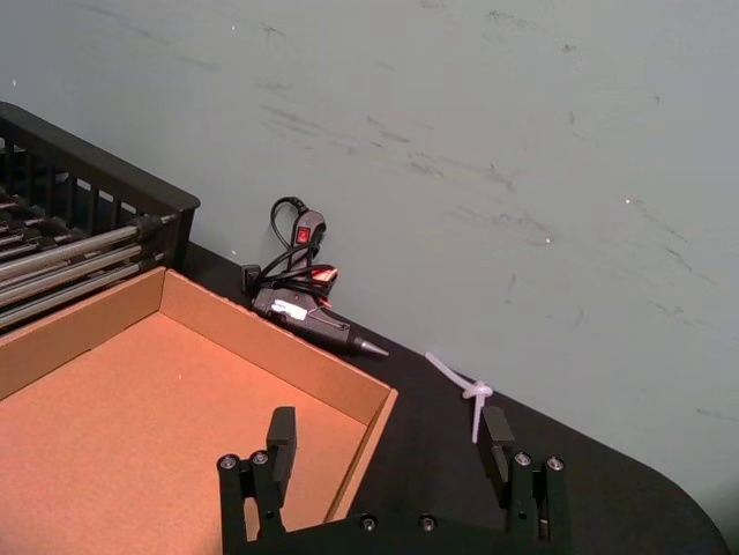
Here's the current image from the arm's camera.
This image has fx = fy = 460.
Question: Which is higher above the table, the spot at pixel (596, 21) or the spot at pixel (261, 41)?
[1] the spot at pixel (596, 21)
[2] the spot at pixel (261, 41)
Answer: 1

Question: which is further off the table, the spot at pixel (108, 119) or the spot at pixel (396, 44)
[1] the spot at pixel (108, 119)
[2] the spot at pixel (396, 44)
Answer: 2

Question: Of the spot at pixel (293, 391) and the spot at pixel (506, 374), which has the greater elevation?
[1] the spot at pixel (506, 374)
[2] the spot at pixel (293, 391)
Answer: 1

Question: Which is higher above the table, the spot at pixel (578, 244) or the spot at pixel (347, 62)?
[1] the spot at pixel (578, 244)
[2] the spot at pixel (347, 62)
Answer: 2

